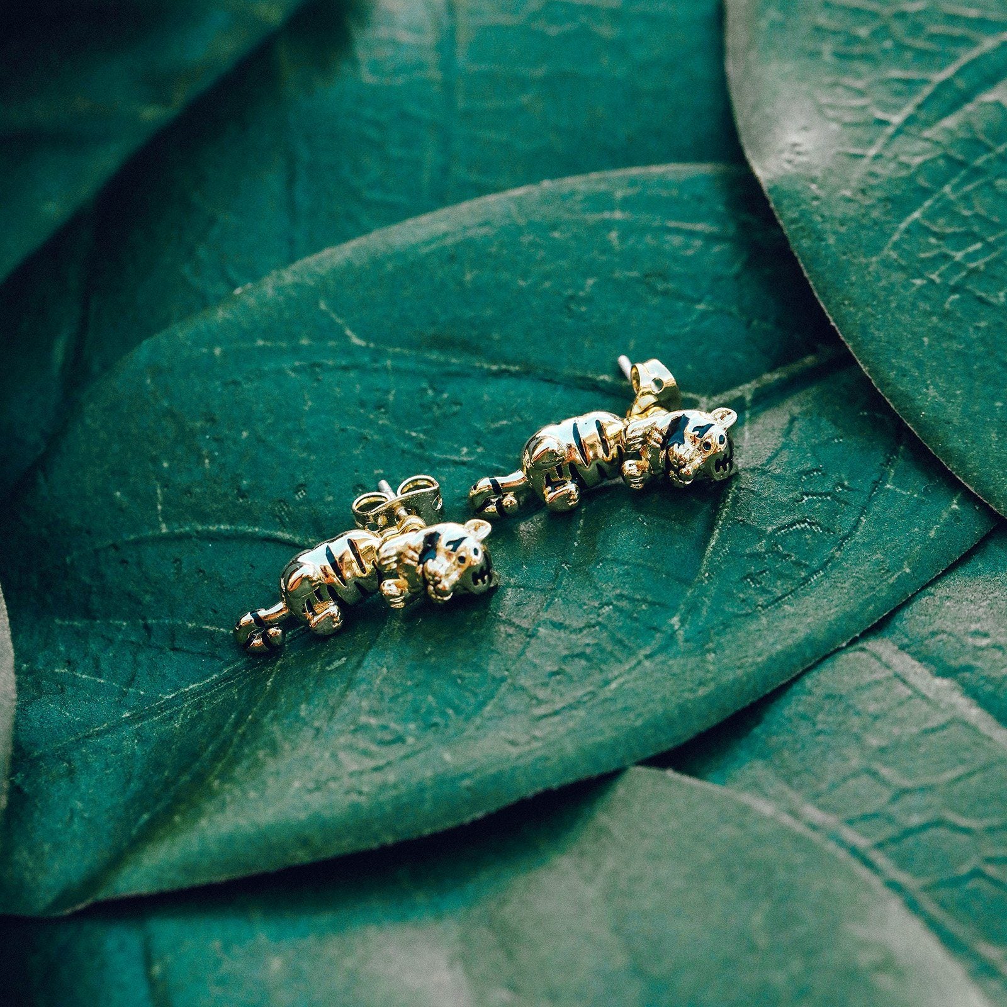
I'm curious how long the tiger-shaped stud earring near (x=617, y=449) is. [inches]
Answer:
Roughly 0.6 inches
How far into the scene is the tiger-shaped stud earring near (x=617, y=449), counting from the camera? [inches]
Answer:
Roughly 3.6 inches
